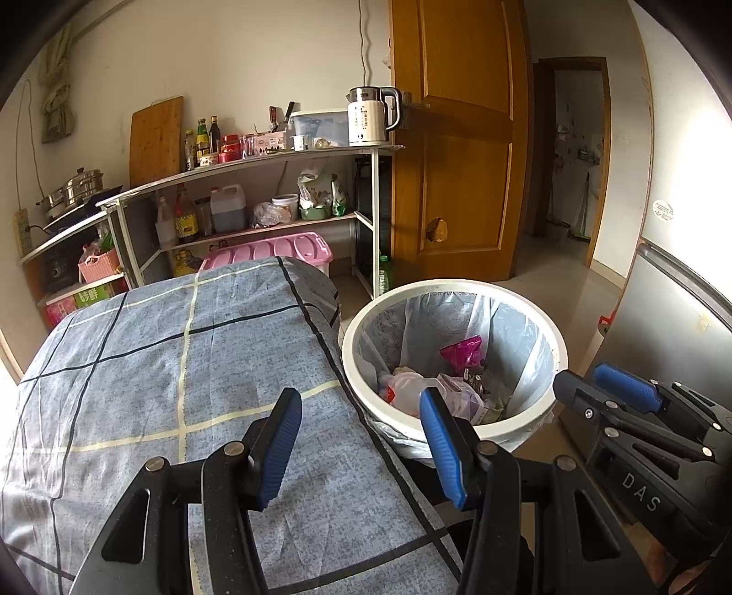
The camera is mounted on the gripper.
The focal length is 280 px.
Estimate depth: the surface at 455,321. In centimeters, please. 38.6 cm
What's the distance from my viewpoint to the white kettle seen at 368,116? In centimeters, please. 78.4 cm
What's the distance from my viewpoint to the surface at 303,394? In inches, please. 9.5 in
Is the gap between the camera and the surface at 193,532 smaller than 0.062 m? no
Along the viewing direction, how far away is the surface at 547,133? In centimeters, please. 187.1 cm
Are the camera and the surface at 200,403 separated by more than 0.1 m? yes
